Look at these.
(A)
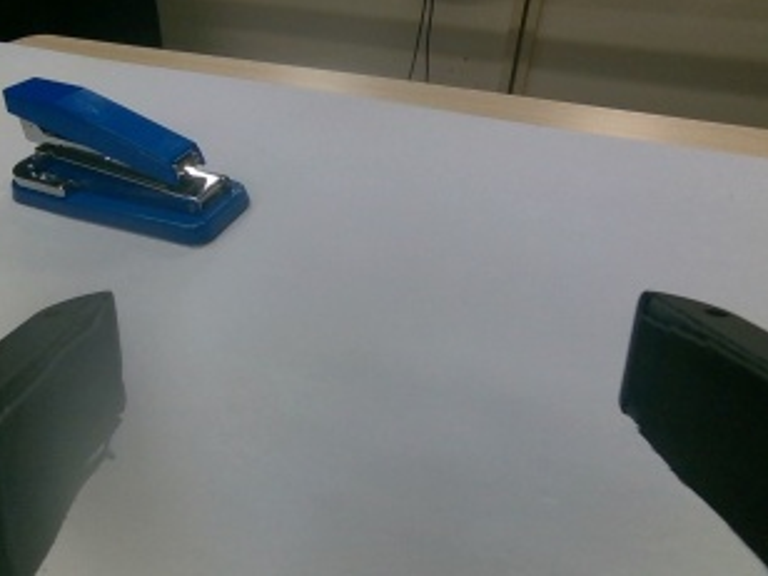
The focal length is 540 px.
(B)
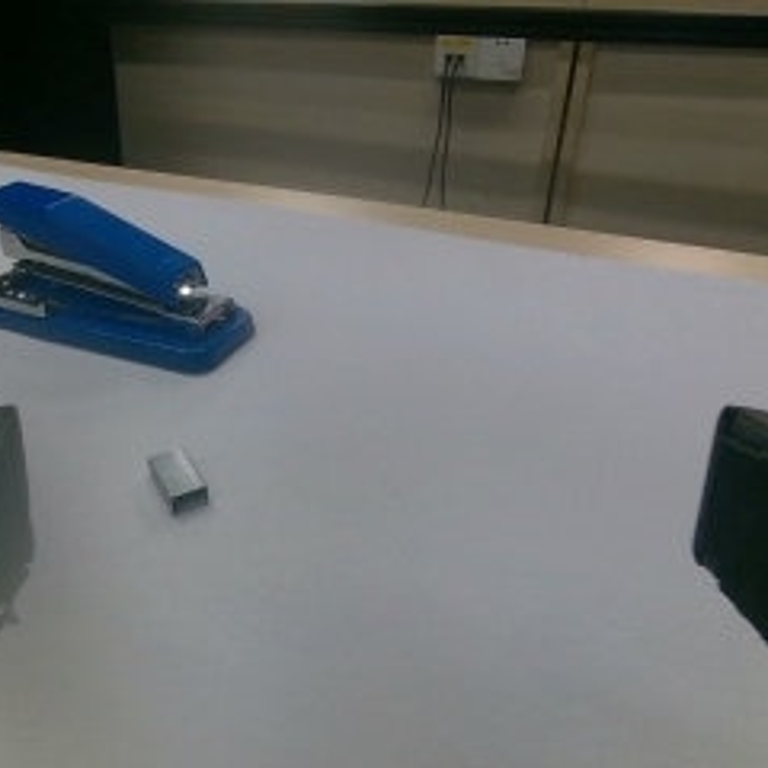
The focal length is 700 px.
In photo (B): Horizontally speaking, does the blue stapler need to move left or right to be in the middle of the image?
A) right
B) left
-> A
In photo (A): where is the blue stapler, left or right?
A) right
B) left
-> B
